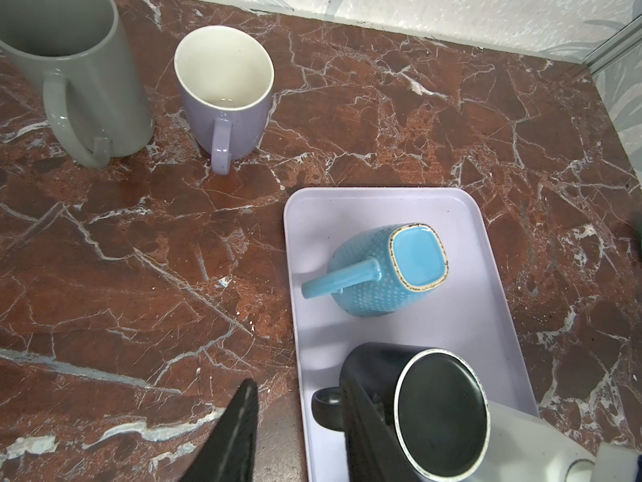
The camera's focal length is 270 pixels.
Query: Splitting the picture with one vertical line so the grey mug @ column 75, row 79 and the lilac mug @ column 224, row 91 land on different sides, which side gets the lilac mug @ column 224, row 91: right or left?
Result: right
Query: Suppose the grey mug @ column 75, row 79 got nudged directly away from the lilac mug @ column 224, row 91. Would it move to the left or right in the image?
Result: left
